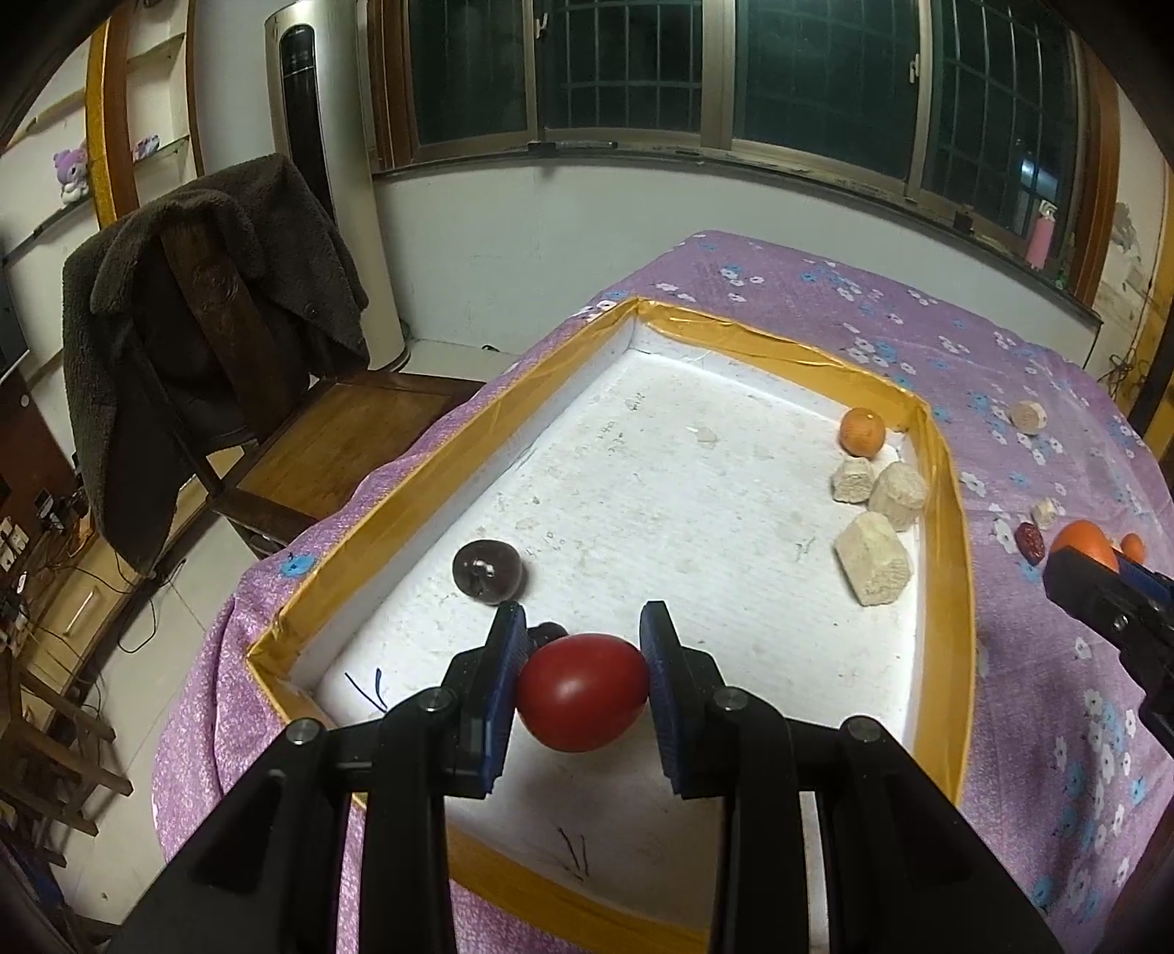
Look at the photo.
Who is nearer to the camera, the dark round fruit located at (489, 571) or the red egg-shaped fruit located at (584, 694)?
Comparing the dark round fruit located at (489, 571) and the red egg-shaped fruit located at (584, 694), the smaller distance from the camera belongs to the red egg-shaped fruit.

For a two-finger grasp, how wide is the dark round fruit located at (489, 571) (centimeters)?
The estimated width of the dark round fruit located at (489, 571) is 2.9cm.

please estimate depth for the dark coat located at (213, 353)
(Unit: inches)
Along the camera's viewing axis, the dark coat located at (213, 353) is 21.5in out.

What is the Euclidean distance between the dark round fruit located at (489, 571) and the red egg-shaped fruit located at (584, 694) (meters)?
Between the dark round fruit located at (489, 571) and the red egg-shaped fruit located at (584, 694), the distance is 0.083m.

